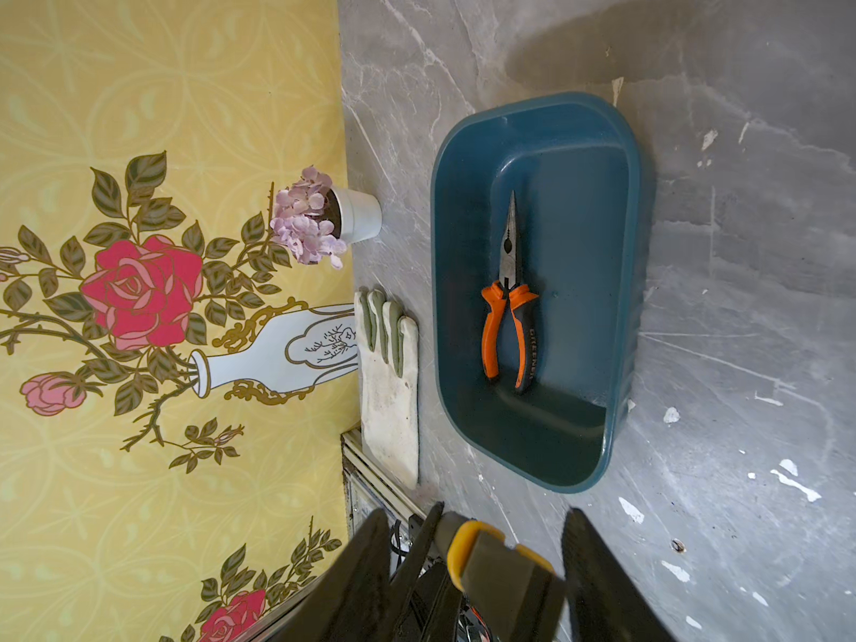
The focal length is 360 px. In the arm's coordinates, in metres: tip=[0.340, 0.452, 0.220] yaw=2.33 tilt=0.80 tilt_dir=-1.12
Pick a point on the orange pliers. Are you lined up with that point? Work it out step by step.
Orange pliers: at (529, 349)
Where the gripper would land if it went straight down: (691, 348)
Error right in the picture ≈ -0.113 m
Error up in the picture ≈ -0.023 m
Picture right, in the arm's axes = (cos(yaw), sin(yaw)) = (cos(2.33), sin(2.33)) = (-0.688, 0.725)
Picture up, in the arm's axes = (-sin(yaw), cos(yaw)) = (-0.725, -0.688)
Move = error right * picture right + error up * picture up = -0.113 * (-0.688, 0.725) + (-0.023) * (-0.725, -0.688) = (0.094, -0.066) m
Goal = tip + move = (0.340, 0.452) + (0.094, -0.066) = (0.434, 0.386) m
Distance to move = sqrt(0.094^2 + (-0.066)^2) = 0.115 m
Lined up (within 0.02 m)? 0.115 >= 0.02, so no
